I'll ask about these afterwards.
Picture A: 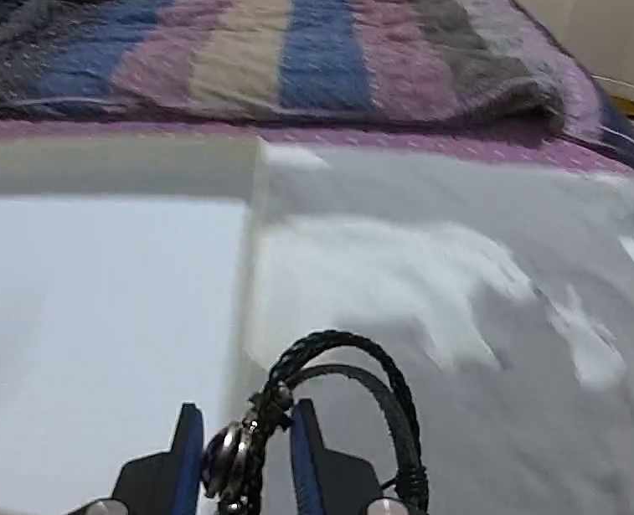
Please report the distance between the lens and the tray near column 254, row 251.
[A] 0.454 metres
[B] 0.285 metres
B
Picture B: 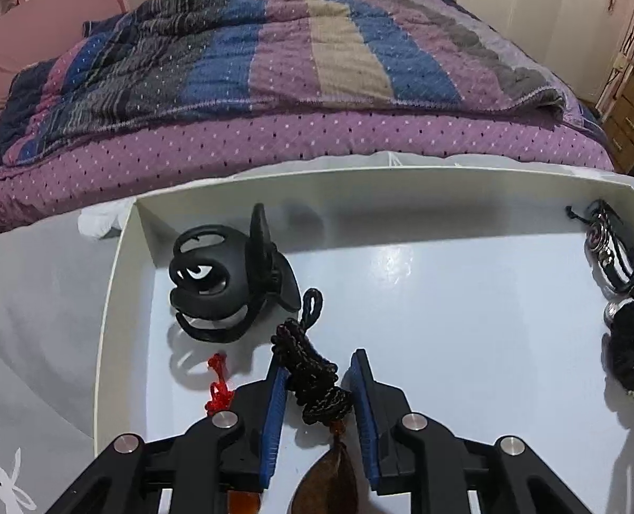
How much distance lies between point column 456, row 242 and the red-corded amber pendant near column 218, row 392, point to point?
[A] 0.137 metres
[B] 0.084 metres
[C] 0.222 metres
A
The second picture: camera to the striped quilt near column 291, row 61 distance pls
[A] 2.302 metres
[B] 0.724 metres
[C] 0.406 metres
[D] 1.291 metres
B
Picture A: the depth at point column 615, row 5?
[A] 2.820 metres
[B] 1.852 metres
B
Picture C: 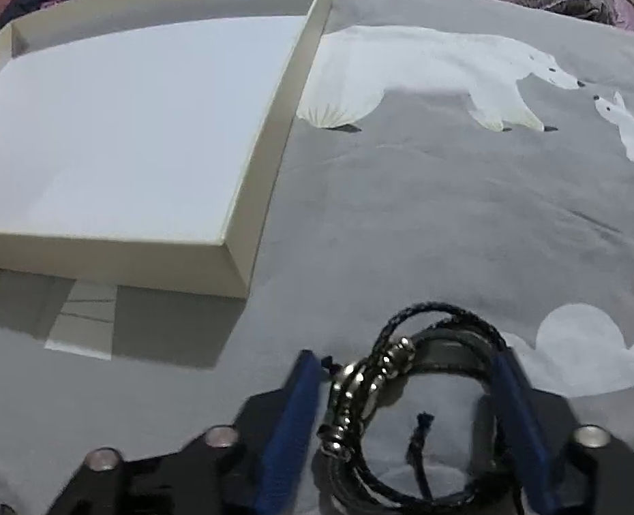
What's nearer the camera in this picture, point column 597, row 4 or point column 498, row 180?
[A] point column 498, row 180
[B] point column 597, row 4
A
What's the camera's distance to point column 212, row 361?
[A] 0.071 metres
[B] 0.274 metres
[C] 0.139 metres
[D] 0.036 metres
C
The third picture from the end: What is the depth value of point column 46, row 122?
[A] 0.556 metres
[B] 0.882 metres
B
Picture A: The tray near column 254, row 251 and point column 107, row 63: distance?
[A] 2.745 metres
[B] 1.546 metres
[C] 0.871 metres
C
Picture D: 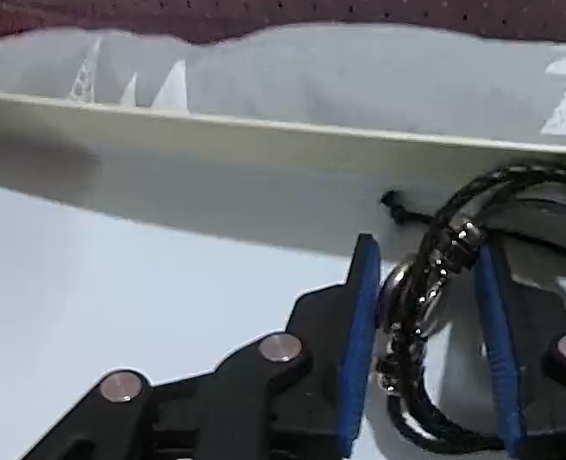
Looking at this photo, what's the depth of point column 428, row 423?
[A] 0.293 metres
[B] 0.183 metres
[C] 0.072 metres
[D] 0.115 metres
D
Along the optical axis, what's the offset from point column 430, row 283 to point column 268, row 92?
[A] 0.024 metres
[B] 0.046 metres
B
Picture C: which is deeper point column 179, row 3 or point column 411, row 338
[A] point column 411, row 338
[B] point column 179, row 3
B
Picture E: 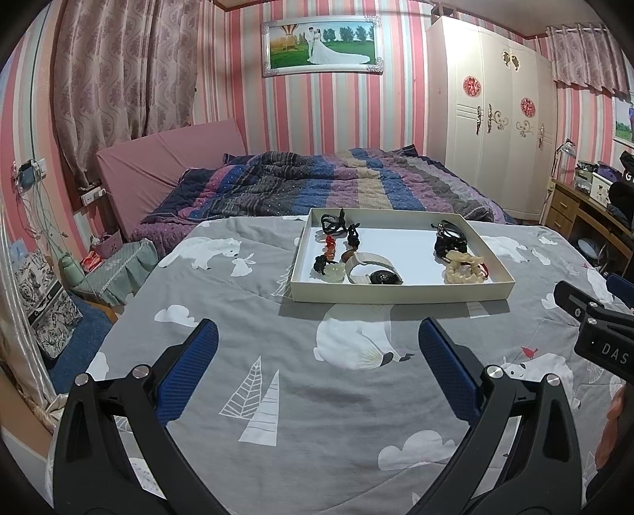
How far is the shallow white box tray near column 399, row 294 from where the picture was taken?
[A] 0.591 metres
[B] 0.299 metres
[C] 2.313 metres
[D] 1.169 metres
B
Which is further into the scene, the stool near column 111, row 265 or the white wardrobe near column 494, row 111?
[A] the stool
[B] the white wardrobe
B
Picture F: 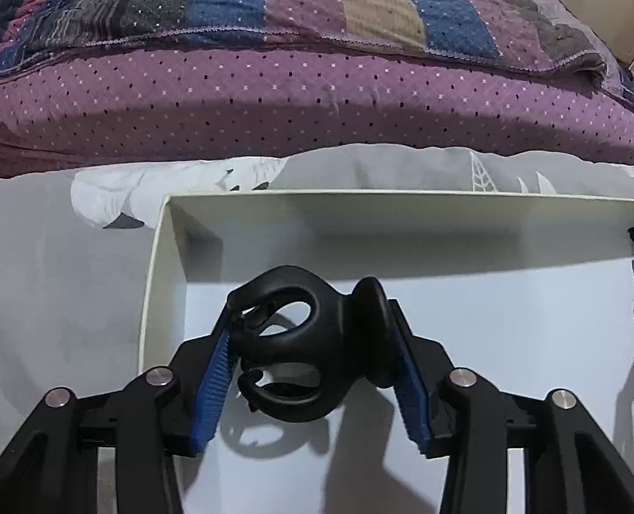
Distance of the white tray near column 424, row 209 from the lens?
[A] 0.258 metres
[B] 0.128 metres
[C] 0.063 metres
B
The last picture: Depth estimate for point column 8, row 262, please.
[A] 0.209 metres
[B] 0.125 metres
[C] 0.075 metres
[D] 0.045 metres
B
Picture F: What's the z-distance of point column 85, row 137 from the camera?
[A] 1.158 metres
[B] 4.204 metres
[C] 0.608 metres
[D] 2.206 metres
C
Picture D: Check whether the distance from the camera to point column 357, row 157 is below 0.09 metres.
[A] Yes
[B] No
B
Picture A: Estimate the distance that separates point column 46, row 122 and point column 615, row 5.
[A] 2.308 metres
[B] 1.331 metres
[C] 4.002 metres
A
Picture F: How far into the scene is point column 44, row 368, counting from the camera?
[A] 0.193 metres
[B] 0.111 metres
B
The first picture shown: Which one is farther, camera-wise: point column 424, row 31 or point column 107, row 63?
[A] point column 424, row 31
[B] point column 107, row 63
A
